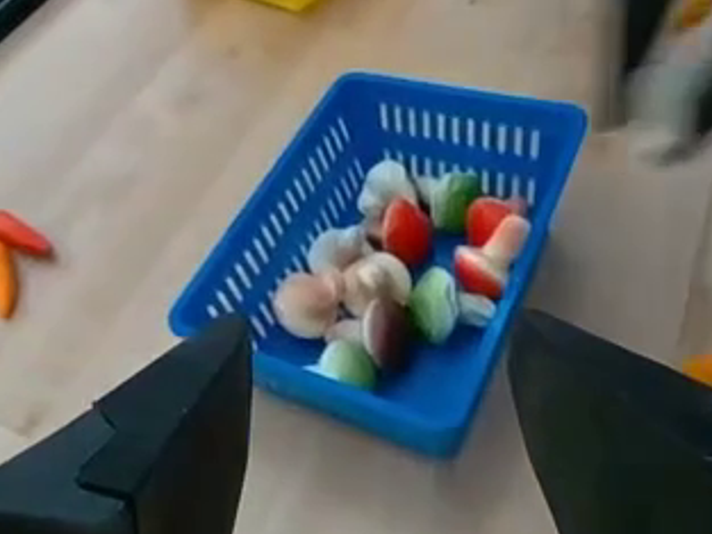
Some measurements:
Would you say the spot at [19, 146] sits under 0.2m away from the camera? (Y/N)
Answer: N.
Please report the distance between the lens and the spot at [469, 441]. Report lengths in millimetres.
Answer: Approx. 281mm.
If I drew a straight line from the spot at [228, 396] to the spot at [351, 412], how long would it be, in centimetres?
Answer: Approx. 17.2cm.
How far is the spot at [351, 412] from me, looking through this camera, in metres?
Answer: Approx. 0.257m.
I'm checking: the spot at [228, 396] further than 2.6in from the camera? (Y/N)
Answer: Y.
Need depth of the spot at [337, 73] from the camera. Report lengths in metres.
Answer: Approx. 0.437m.
